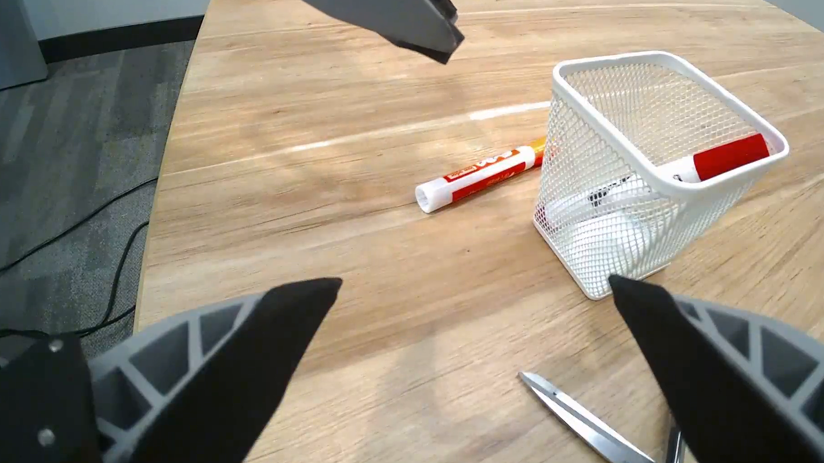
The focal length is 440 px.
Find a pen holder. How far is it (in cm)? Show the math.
Position in the image: (630, 114)
Opposite edges: (539, 231), (708, 77)
Span in pixels = √((708 − 539)² + (231 − 77)²) = 229 px
True span ≈ 13.3 cm
Depth = focal length × true span / span in pixels = 440 × 13.3 / 229 = 25.6 cm
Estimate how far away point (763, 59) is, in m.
0.578
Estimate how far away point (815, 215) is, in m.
0.342
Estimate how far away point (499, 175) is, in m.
0.304
